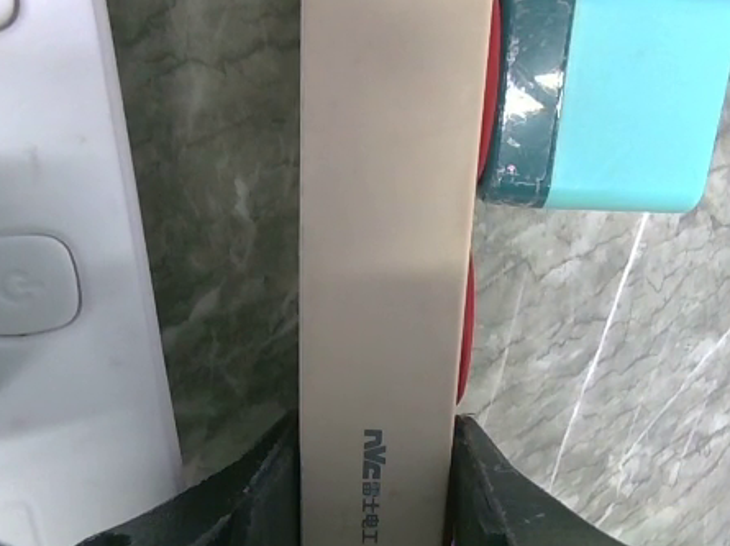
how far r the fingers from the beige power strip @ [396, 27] 8.6 centimetres
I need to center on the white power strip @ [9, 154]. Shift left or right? Left
